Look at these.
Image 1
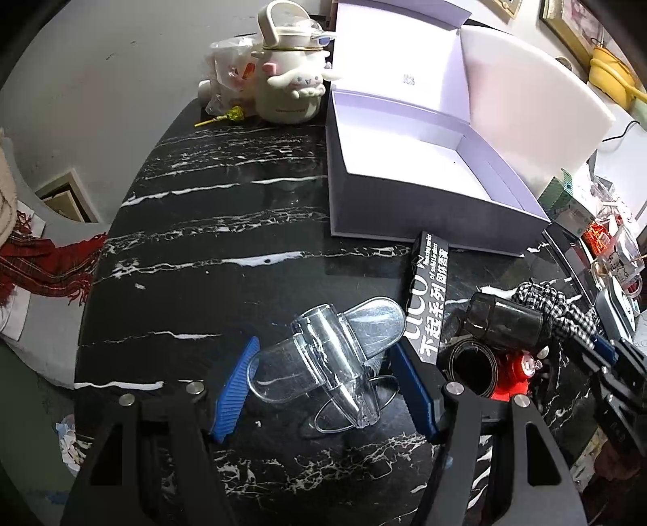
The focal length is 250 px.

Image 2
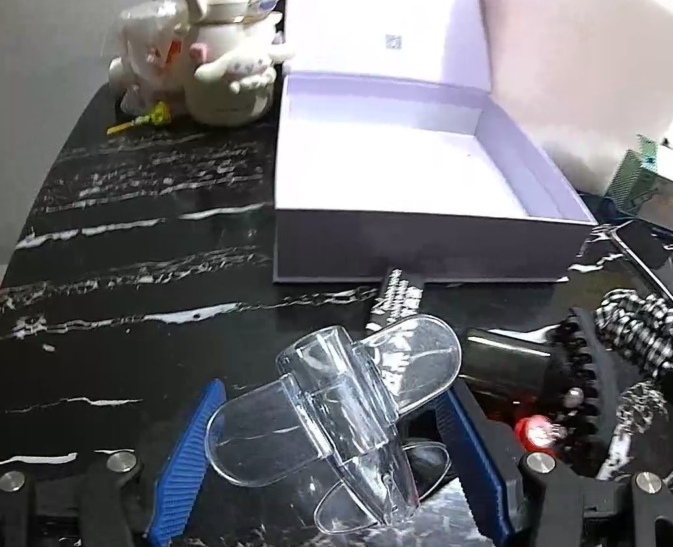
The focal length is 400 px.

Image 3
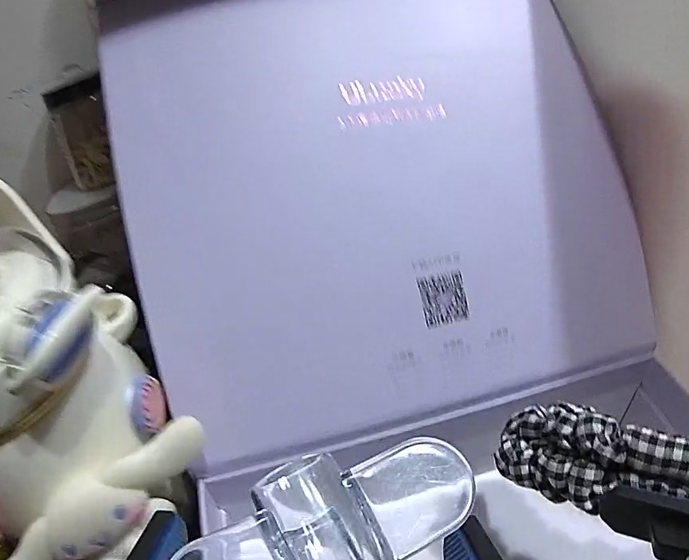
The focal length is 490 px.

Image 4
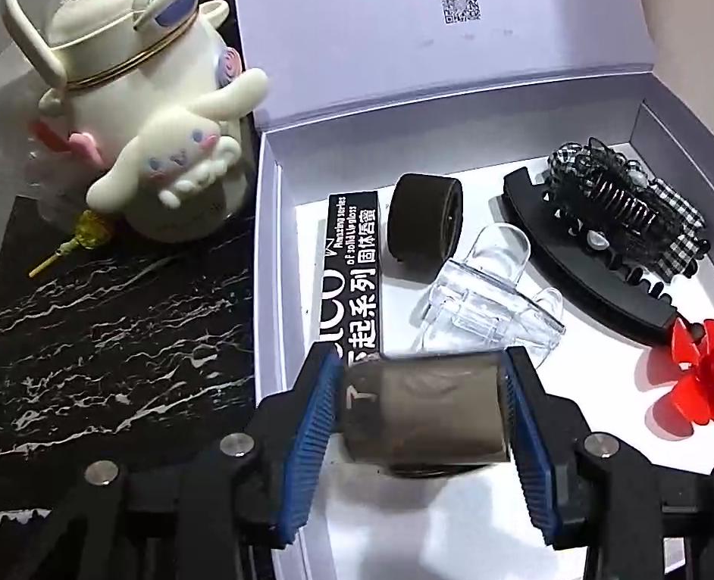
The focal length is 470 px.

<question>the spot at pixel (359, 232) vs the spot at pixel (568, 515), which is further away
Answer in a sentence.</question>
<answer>It's the spot at pixel (359, 232).</answer>
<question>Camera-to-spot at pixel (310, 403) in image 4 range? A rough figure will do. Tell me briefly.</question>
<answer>About 10 cm from the camera.</answer>
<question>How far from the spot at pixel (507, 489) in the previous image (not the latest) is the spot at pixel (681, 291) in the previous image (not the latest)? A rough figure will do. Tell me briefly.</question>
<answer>Around 13 cm.</answer>
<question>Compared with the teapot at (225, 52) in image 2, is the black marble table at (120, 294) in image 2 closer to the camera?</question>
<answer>yes</answer>
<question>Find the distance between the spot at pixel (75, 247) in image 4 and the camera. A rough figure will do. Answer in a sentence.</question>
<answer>It's about 29 cm away.</answer>
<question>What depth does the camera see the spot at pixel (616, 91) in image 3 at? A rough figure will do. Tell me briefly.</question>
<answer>20 cm or so.</answer>
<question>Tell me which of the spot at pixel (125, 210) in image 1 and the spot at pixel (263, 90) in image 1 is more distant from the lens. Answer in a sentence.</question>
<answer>The spot at pixel (263, 90) in image 1 is more distant.</answer>
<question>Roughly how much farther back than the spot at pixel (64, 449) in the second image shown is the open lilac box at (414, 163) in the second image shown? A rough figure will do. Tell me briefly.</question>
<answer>20 cm farther.</answer>
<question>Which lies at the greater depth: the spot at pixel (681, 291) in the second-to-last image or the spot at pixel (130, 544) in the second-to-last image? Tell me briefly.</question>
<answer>Probably the spot at pixel (681, 291) in the second-to-last image.</answer>
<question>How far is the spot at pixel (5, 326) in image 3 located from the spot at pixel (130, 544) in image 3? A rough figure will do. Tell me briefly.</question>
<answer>approx 9 cm</answer>
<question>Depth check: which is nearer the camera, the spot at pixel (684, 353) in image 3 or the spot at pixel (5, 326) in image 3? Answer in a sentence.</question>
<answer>It looks like the spot at pixel (5, 326) in image 3 is nearer.</answer>
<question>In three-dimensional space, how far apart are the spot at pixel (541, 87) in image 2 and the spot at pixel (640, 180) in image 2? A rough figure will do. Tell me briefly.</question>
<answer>~14 cm</answer>
